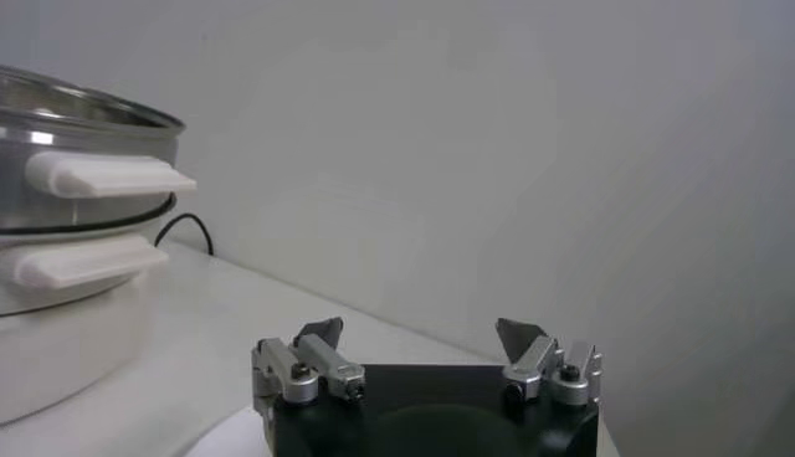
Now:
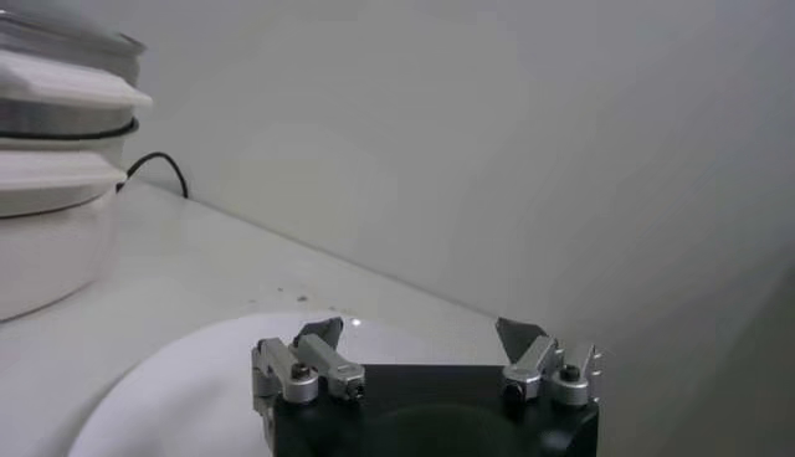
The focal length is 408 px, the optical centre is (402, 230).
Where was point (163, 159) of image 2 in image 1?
[190, 219]
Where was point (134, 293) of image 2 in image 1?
[170, 367]
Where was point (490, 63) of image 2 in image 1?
[511, 116]
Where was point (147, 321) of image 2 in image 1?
[184, 398]
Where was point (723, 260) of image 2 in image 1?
[767, 303]
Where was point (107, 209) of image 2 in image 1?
[146, 284]
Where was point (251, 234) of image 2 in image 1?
[278, 291]
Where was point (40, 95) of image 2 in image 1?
[99, 195]
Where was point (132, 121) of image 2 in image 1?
[170, 196]
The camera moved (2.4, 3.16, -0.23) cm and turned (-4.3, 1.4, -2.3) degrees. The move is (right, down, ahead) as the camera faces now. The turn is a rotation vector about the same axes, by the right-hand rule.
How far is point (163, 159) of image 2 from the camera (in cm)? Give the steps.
In image 1: (190, 219)
Lens distortion: small
Without the rotation = (190, 219) rotated by (4.3, -1.4, 2.3) degrees = (177, 179)
Disparity in y = 179 − 159 = 20 px
Pixels from centre = 179 − 230 = -51 px
Depth = (focal length × move down − pixels from centre × move ahead) ÷ disparity = (408 × 3.16 − (-51) × (-0.23)) ÷ 20 = (1289.28 − 11.73) ÷ 20 = 1277.55 ÷ 20 = 63.9 cm
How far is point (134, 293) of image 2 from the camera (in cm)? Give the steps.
In image 1: (170, 367)
Lens distortion: small
Without the rotation = (170, 367) rotated by (4.3, -1.4, 2.3) degrees = (157, 326)
Disparity in y = 326 − 293 = 33 px
Pixels from centre = 326 − 230 = 96 px
Depth = (focal length × move down − pixels from centre × move ahead) ÷ disparity = (408 × 3.16 − 96 × (-0.23)) ÷ 33 = (1289.28 − (-22.08)) ÷ 33 = 1311.36 ÷ 33 = 39.7 cm
